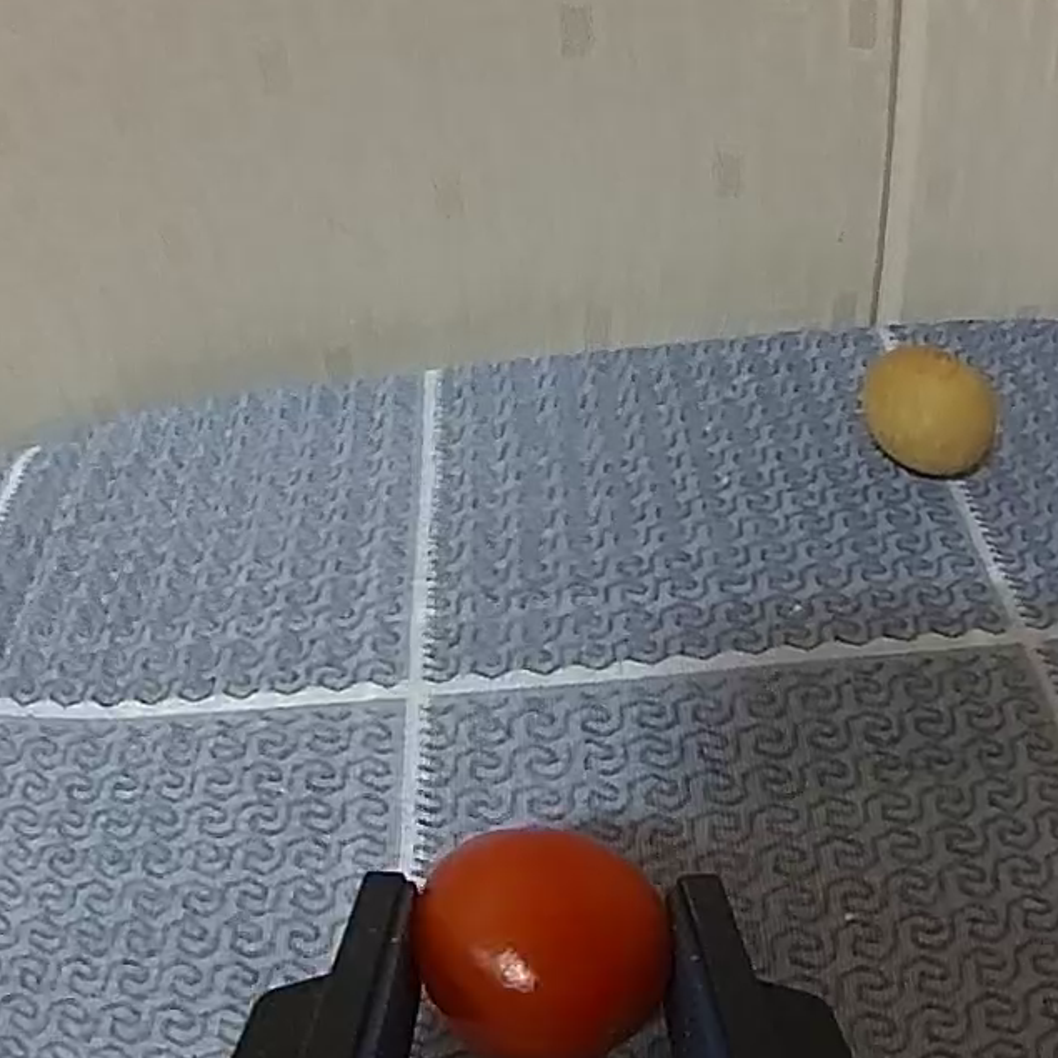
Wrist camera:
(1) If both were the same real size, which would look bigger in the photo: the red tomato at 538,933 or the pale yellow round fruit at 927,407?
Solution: the red tomato
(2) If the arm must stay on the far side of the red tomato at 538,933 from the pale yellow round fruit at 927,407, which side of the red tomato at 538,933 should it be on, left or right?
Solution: left
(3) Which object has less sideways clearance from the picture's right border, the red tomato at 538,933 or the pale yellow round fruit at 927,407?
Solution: the pale yellow round fruit
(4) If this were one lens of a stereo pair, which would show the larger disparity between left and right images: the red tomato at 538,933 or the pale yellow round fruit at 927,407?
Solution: the red tomato
